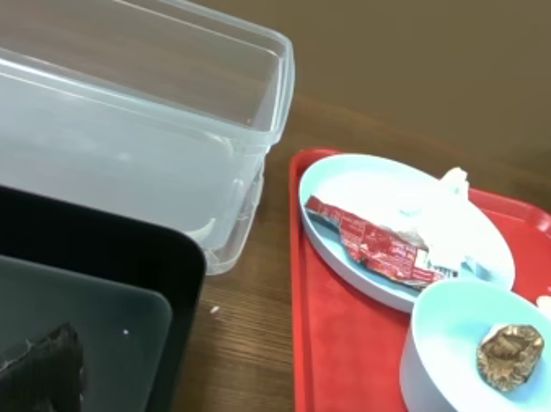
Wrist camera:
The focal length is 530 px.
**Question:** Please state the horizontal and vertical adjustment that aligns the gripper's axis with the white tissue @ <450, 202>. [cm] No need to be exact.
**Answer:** 10 cm to the right, 17 cm down

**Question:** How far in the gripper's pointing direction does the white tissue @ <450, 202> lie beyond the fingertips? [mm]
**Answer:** 347 mm

